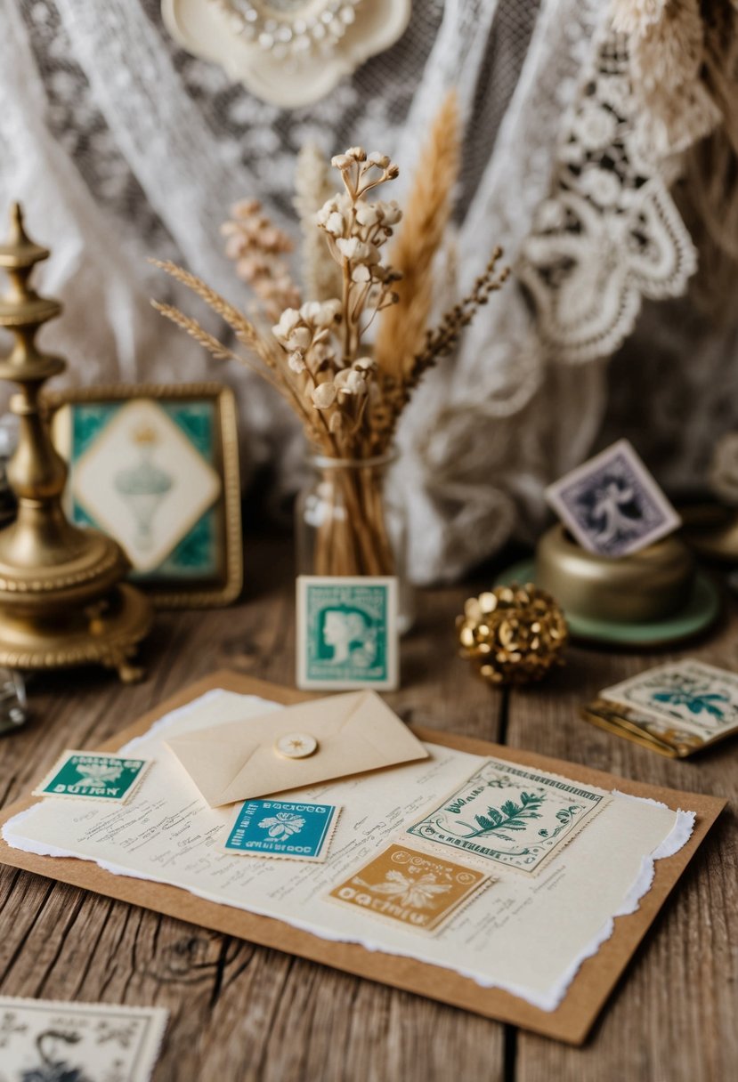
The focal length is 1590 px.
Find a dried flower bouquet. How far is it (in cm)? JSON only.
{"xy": [341, 322], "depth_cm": 59.3}
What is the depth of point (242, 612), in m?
0.699
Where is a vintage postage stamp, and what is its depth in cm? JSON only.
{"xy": [511, 815], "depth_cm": 53.5}
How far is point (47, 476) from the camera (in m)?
0.624
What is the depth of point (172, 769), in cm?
56.1
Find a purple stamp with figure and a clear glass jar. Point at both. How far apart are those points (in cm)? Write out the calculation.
Purple stamp with figure: at (612, 504), depth ~ 66.9 cm
Clear glass jar: at (354, 524), depth ~ 63.8 cm
Gap in the image plane ~ 10.9 cm
Depth gap = 66.9 - 63.8 = 3.1 cm
Distance = sqrt(gap in the image plane**2 + depth gap**2) = sqrt(10.9**2 + 3.1**2) = 11.3 cm
